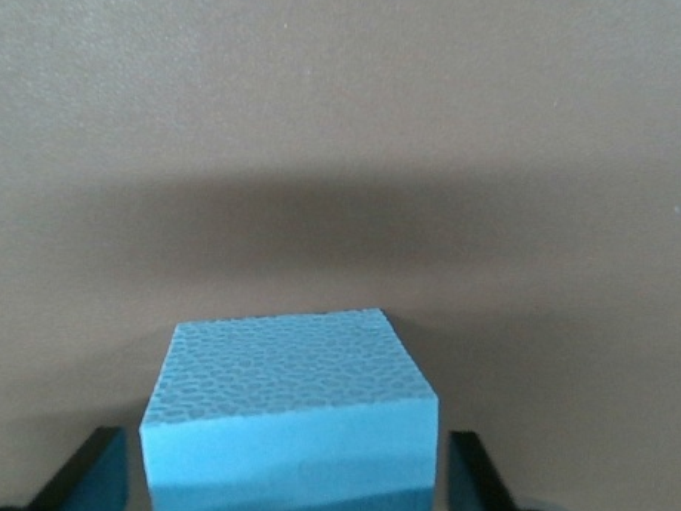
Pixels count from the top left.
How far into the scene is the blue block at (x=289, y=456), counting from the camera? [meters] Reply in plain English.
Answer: Somewhere near 0.119 m.
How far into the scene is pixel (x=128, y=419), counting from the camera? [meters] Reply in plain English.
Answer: Somewhere near 0.172 m.
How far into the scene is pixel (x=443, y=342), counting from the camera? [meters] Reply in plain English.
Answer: Somewhere near 0.181 m.
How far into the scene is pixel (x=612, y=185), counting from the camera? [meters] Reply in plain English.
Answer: Somewhere near 0.177 m.
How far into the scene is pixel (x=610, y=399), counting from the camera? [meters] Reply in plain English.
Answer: Somewhere near 0.195 m.
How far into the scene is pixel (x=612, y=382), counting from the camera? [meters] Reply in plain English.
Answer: Somewhere near 0.194 m.
